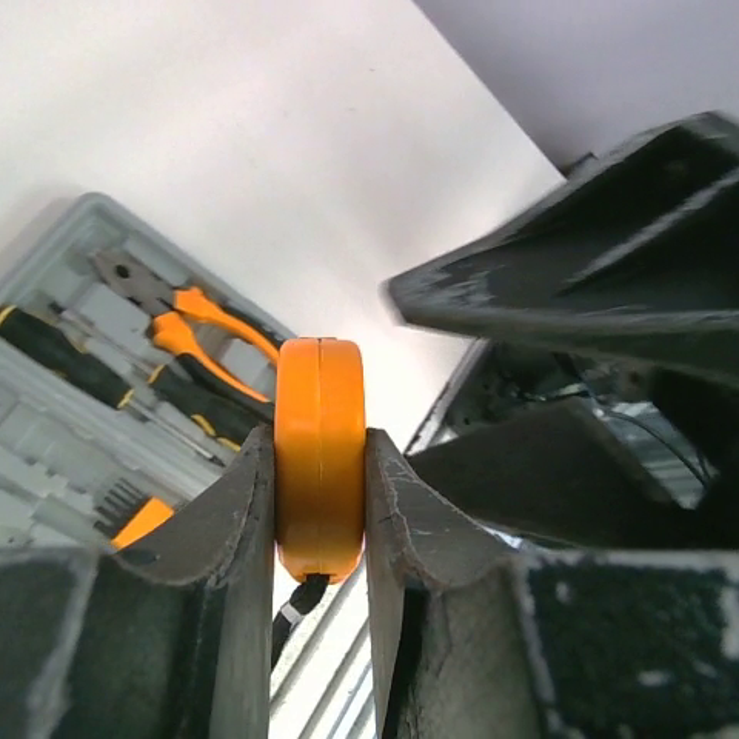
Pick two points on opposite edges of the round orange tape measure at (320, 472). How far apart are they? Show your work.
Physical size ≈ 5.6 cm
Edge pixels: (320, 339), (320, 573)
Apparent size = 573 - 339 = 234 px
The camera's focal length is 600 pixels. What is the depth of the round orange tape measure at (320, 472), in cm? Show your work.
Depth = focal length × physical size / apparent size = 600 × 5.6 / 234 = 14.4 cm
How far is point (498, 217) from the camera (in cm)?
59.3
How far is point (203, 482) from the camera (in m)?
0.369
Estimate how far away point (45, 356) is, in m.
0.340
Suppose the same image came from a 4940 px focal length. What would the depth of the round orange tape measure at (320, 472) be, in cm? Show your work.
Depth = focal length × physical size / apparent size = 4940 × 5.6 / 234 = 118.2 cm
